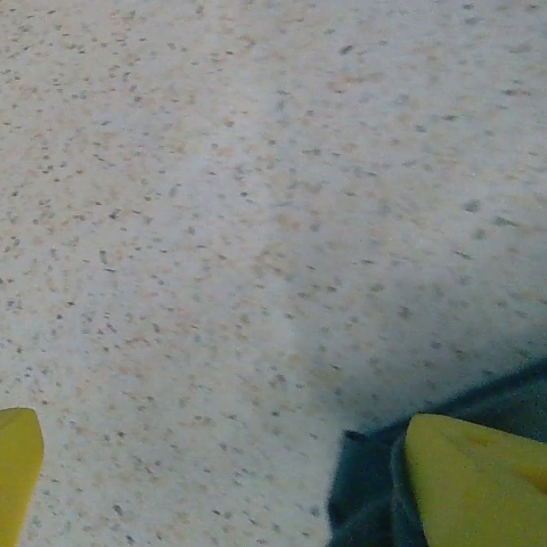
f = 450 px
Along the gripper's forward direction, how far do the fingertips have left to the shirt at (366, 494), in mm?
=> 15 mm
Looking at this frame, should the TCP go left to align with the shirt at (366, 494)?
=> no
